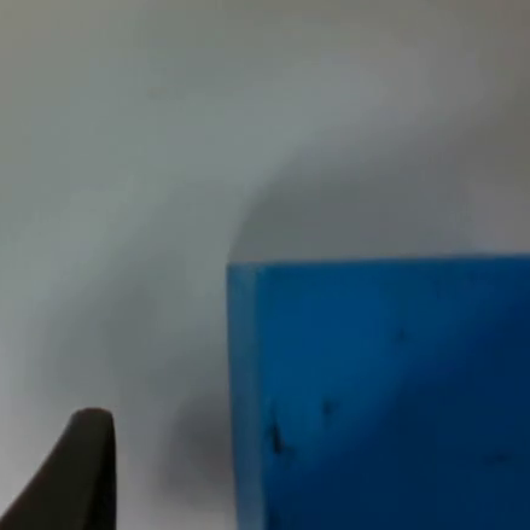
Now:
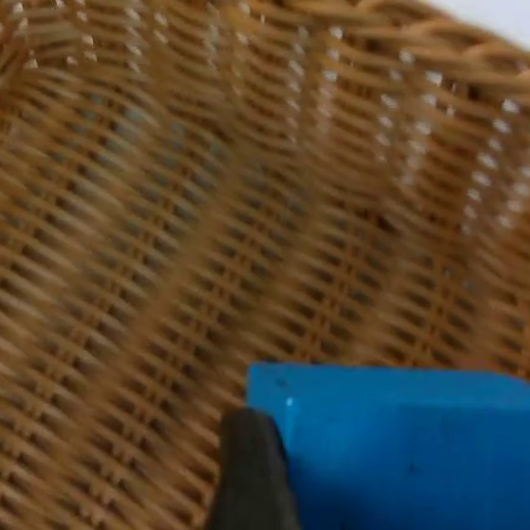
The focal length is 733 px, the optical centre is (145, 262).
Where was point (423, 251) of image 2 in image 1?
out of view
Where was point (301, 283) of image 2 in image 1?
out of view
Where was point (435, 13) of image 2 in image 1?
out of view
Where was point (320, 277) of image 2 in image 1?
out of view
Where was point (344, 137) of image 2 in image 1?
out of view
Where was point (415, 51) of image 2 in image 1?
out of view
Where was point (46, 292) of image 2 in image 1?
out of view
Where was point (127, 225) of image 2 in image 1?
out of view
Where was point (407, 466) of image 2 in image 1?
out of view
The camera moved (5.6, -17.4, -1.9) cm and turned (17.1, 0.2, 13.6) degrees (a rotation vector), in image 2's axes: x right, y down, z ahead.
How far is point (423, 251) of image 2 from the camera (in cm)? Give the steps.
In image 1: out of view, so can't triangulate
Estimated depth: about 19.8 cm
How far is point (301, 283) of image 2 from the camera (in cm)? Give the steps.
In image 1: out of view, so can't triangulate
Estimated depth: about 19.8 cm
